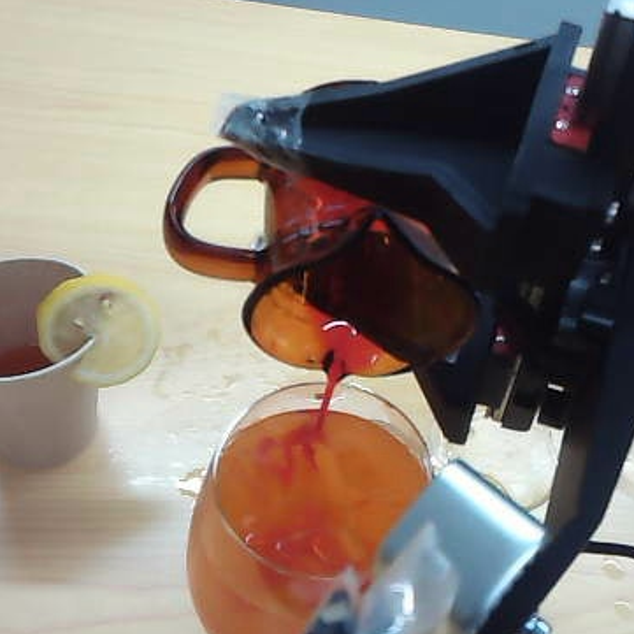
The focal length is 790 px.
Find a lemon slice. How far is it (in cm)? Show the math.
Pixel: (104, 325)
Opposite edges: (56, 285), (142, 371)
Size in the image = √((142 - 56)² + (371 - 285)²) = 122 px
Physical size ≈ 5.4 cm
Distance from the camera = focal length · physical size / size in the image = 790 · 5.4 / 122 = 35.0 cm
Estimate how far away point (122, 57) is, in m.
0.662
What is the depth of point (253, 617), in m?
0.227
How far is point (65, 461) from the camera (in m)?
0.420
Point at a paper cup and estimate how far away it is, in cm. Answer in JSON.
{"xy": [6, 359], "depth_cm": 41.5}
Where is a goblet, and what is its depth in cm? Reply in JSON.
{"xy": [297, 497], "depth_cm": 23.8}
